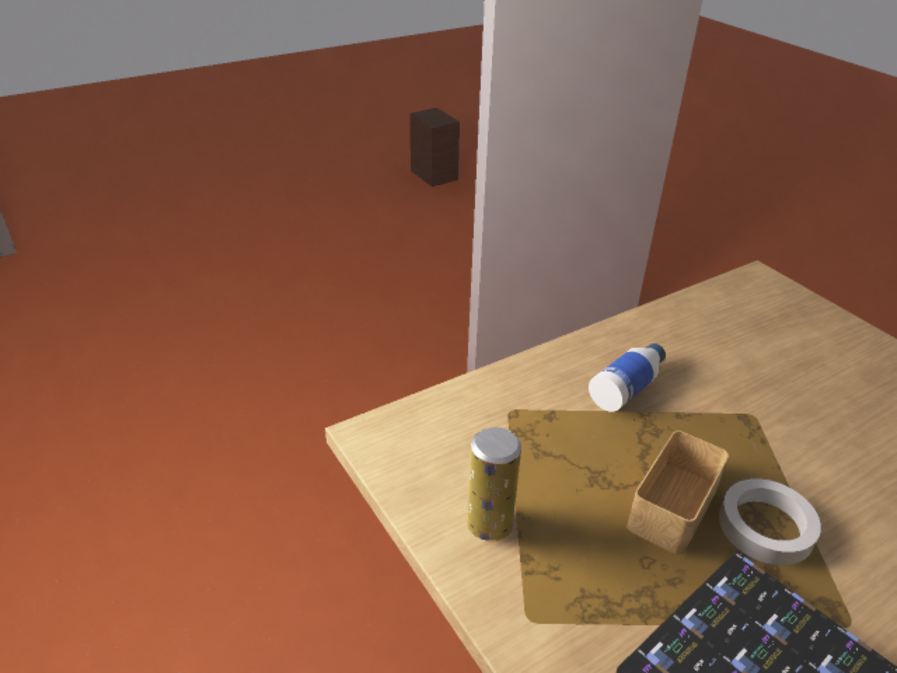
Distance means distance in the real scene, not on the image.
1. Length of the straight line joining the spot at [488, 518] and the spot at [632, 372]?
31.9 cm
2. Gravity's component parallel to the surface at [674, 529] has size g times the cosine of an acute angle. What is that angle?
0°
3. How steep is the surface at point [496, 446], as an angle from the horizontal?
0°
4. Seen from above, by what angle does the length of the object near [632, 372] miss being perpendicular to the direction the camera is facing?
46°
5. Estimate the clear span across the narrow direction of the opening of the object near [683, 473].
6.5 cm
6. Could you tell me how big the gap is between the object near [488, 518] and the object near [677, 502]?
13.3 cm
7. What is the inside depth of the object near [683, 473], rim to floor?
5.6 cm
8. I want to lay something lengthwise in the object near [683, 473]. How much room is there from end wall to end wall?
12.6 cm
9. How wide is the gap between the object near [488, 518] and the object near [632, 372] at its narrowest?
23.0 cm
